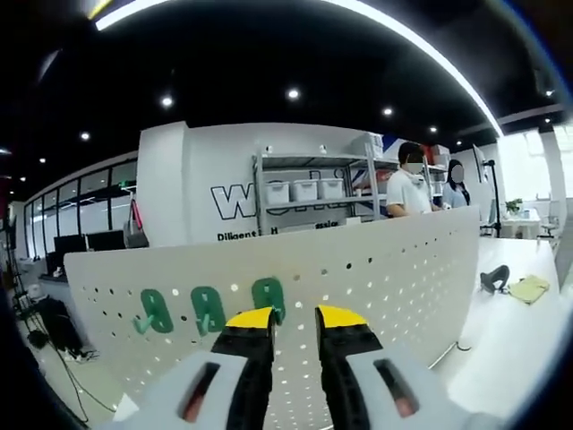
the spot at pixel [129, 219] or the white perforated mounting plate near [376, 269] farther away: the spot at pixel [129, 219]
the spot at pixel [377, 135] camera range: 8.4 ft
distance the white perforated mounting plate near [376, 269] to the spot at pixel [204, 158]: 8.9 ft
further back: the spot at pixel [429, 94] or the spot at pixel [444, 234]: the spot at pixel [429, 94]
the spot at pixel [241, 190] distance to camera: 8.3 ft
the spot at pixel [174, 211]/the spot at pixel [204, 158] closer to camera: the spot at pixel [174, 211]
